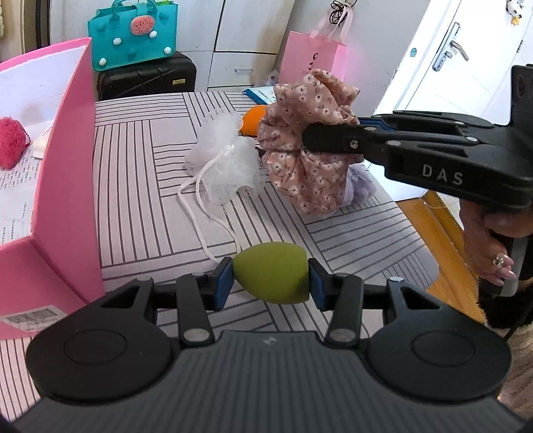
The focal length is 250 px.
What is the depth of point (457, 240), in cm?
128.1
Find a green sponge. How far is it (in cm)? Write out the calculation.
Position in the image: (272, 271)
Opposite edges: (269, 242), (272, 302)
Span in pixels = sqrt((272 - 269)**2 + (302 - 242)**2) = 60 px
Physical span ~ 3.6 cm
Distance = focal length * physical span / span in pixels = 250 * 3.6 / 60 = 15.0 cm
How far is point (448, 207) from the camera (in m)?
1.352
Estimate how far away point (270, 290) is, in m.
0.136
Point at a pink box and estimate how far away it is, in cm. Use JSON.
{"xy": [67, 227], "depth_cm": 9.5}
